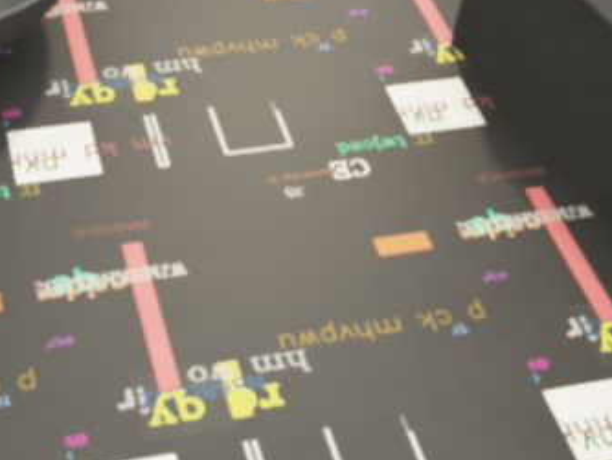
* **pixel [568, 146] depth (cm):** 51.1
* **pixel [522, 442] depth estimate (cm):** 41.7
* **measured distance pixel [522, 442] to pixel [568, 146] (cm):** 14.6
* **nearer of pixel [486, 17] and pixel [487, 429]:** pixel [487, 429]
* **camera-to-pixel [214, 260] distance (cm):** 45.8
